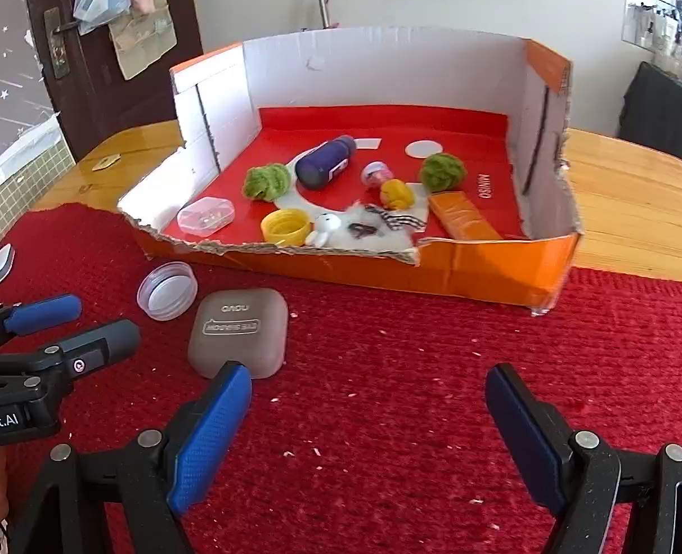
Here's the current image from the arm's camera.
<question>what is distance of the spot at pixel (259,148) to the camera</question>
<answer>about 0.331 metres</answer>
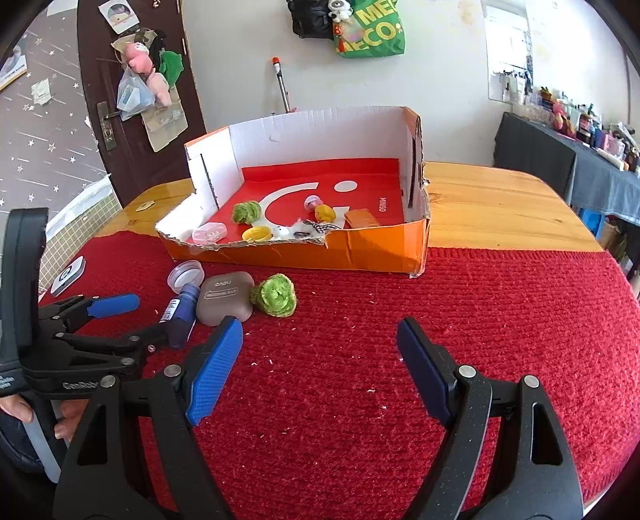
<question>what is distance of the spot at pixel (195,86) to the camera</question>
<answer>about 1.211 metres</answer>
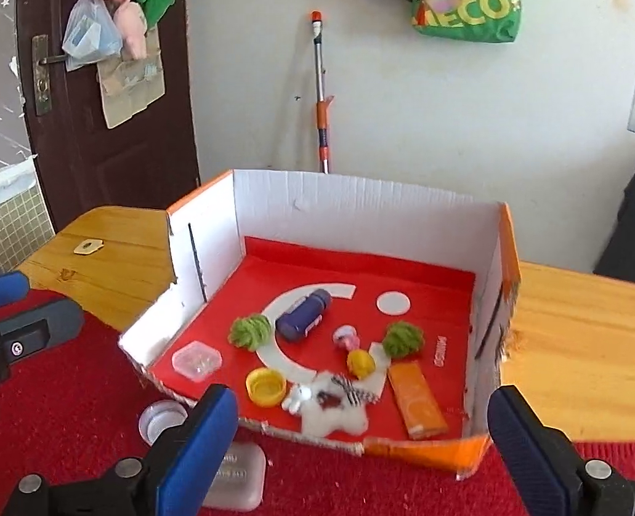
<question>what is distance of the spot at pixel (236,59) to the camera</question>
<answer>about 1.391 metres</answer>
